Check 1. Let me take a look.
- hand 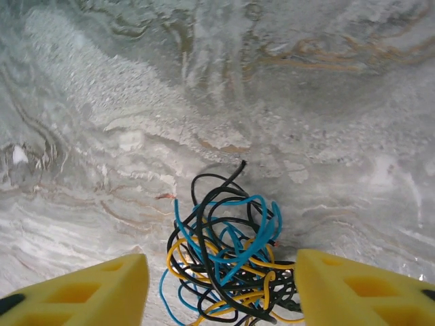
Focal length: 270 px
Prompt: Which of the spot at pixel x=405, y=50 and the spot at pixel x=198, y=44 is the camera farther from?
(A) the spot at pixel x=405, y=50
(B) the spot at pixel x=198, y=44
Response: B

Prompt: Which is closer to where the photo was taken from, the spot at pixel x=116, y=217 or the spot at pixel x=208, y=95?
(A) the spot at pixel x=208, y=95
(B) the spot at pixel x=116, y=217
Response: A

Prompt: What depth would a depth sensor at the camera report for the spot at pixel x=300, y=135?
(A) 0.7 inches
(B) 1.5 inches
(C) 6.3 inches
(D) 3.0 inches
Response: C

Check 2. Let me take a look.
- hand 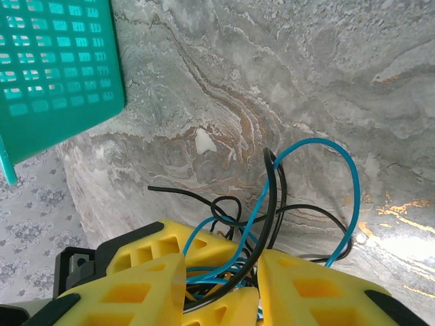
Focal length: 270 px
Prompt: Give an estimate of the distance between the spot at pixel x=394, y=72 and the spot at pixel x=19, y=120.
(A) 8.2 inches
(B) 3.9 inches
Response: A

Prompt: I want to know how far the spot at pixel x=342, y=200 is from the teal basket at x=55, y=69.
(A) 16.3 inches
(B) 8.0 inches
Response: B

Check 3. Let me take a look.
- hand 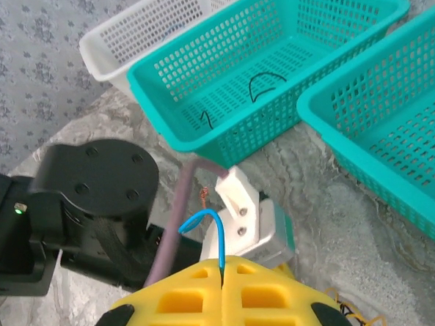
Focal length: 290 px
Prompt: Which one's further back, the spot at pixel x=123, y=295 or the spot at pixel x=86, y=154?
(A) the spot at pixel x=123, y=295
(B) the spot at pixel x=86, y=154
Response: A

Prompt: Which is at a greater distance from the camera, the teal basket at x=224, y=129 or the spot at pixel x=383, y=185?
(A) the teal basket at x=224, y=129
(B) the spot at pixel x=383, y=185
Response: A

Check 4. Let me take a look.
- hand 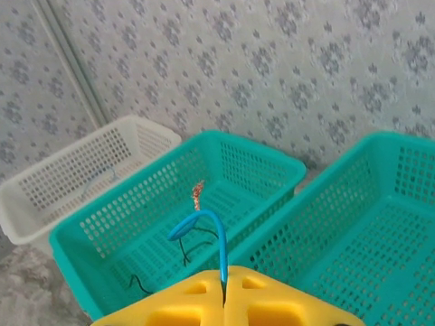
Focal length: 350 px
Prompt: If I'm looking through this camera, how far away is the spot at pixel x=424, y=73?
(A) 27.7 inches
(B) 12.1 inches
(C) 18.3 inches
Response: C

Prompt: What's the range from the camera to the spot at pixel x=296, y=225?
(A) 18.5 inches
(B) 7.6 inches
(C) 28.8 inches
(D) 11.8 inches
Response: A

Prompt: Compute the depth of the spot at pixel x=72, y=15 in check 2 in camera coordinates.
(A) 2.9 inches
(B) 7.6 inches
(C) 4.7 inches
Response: B

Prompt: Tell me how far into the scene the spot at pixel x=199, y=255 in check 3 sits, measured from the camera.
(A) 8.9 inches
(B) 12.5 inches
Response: A

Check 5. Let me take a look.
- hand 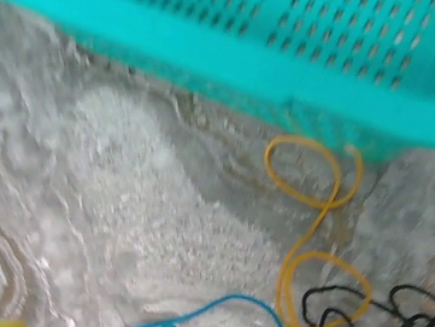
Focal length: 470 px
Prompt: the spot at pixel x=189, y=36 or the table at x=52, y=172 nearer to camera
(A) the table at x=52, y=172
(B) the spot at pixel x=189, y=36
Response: B

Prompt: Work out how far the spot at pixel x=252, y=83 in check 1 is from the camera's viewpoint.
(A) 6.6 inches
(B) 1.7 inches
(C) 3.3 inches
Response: A

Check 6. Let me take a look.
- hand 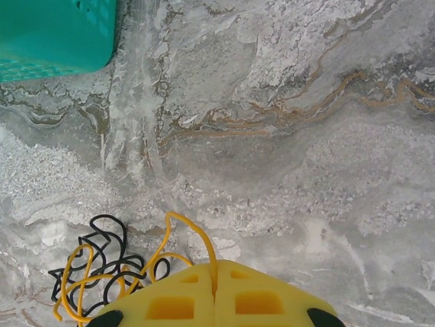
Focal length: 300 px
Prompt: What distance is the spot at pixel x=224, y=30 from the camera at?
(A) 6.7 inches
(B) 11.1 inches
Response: A

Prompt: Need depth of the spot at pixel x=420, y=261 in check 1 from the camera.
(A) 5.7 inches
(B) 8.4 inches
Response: A

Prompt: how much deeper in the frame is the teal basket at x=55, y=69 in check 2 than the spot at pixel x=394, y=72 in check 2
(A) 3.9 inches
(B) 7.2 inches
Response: A

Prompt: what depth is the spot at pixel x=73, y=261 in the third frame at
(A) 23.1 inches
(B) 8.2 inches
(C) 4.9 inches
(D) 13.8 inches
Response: B

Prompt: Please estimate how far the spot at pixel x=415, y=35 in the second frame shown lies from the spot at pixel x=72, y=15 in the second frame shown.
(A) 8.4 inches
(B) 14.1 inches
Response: A

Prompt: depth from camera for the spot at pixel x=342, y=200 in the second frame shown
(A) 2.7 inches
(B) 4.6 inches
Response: B

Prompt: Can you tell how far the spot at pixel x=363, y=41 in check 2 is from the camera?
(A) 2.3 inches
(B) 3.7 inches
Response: B

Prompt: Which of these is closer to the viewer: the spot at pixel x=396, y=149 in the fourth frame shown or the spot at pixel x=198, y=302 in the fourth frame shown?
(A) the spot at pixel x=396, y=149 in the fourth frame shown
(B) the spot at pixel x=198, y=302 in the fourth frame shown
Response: B

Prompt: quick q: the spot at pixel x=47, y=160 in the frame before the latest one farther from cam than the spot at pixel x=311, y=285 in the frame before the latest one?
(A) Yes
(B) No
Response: A

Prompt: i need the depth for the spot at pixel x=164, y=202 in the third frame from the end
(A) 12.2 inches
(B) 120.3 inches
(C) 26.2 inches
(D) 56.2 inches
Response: C

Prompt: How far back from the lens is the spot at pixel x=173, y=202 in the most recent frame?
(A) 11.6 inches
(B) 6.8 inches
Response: B

